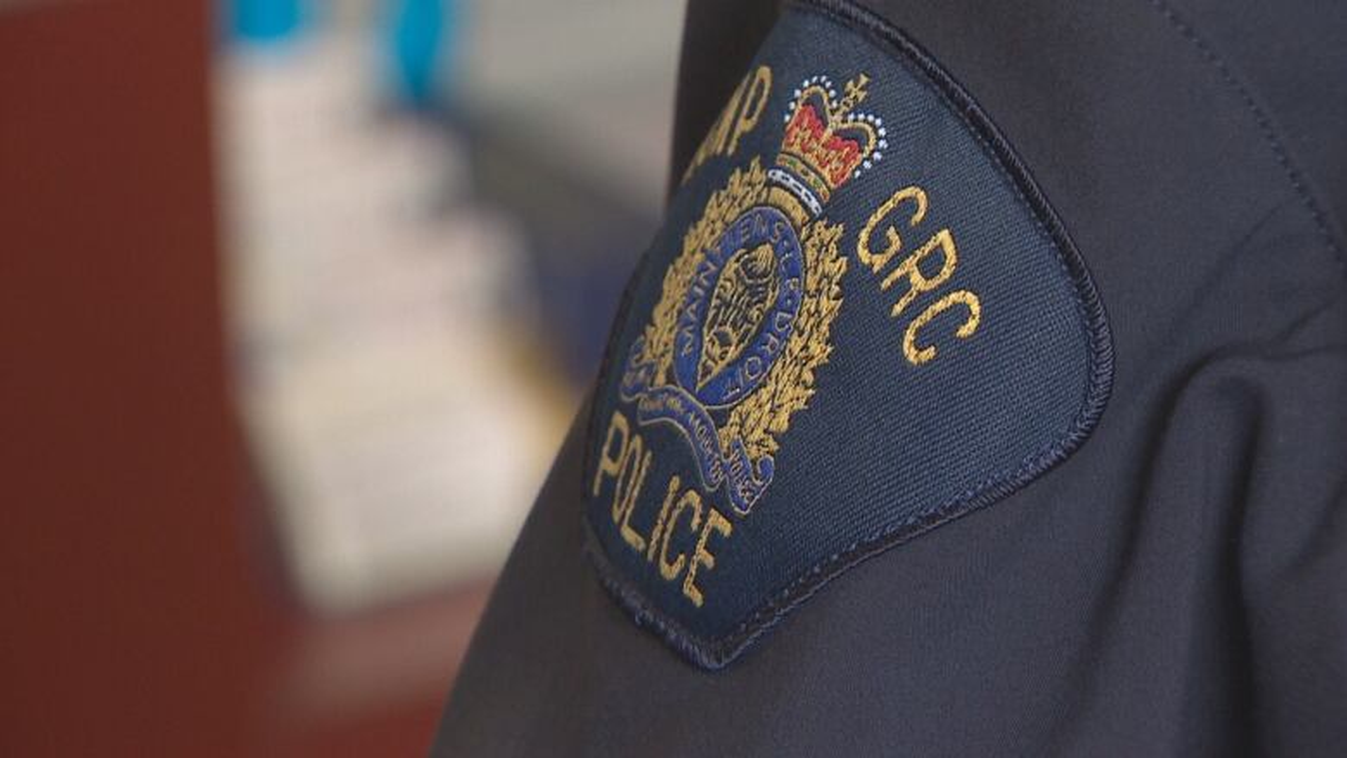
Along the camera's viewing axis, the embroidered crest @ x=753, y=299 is 14 inches out.
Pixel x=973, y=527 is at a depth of 13 inches.
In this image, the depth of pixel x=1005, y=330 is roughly 13 inches.
